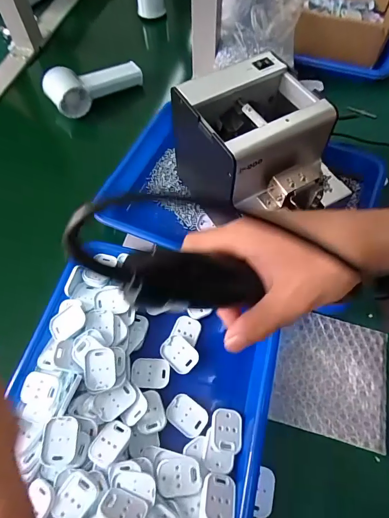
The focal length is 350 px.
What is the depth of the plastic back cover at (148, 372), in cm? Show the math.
Edges: (131, 374), (169, 374)
Actual size: about 4.1 cm
Size in the image = 169 - 131 = 38 px
Distance = focal length * actual size / size in the image = 350 * 4.1 / 38 = 37.8 cm
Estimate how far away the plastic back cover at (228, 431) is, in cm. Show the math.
Edges: (226, 408), (226, 451)
Actual size: about 4.2 cm
Size in the image = 451 - 408 = 43 px
Distance = focal length * actual size / size in the image = 350 * 4.2 / 43 = 34.2 cm
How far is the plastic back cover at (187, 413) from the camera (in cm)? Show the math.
Edges: (170, 402), (203, 429)
Actual size: about 4.3 cm
Size in the image = sqrt((203 - 170)^2 + (429 - 402)^2) = 43 px
Distance = focal length * actual size / size in the image = 350 * 4.3 / 43 = 35.0 cm
